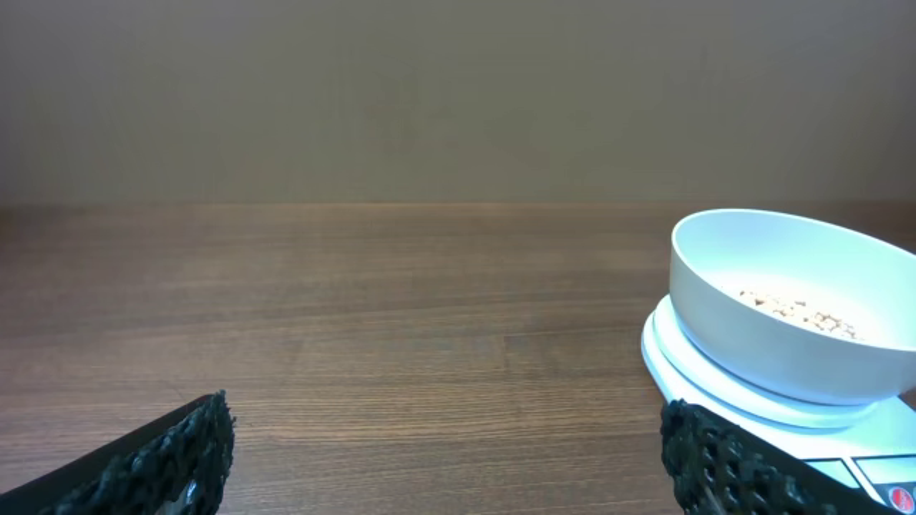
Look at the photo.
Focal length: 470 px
gripper move toward the scale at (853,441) (meters) = 0.24 to the right; 0.15 down; 0.13 forward
TCP approach offset of the bowl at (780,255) (meters) = 0.26
the bowl horizontal side vs hand = right
